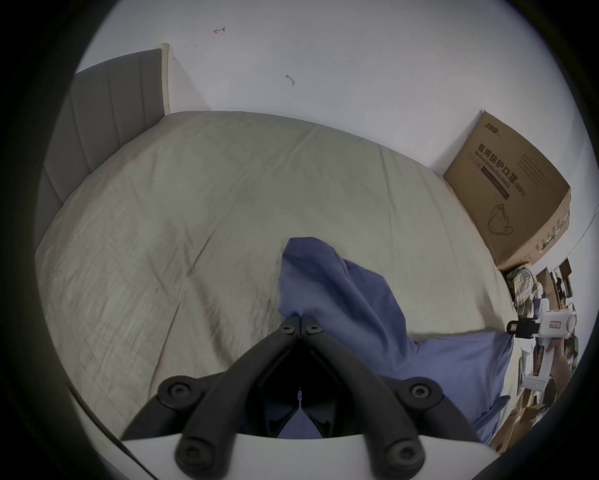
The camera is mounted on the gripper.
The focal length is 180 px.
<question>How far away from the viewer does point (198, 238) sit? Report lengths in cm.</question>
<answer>~22.1 cm</answer>
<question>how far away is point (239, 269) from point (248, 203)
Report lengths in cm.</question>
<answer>~12.0 cm</answer>
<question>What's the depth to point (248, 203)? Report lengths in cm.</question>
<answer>~28.0 cm</answer>
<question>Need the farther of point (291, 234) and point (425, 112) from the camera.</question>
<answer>point (425, 112)</answer>
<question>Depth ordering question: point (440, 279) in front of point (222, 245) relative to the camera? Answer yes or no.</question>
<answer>no</answer>
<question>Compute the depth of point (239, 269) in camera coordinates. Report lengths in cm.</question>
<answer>~21.1 cm</answer>
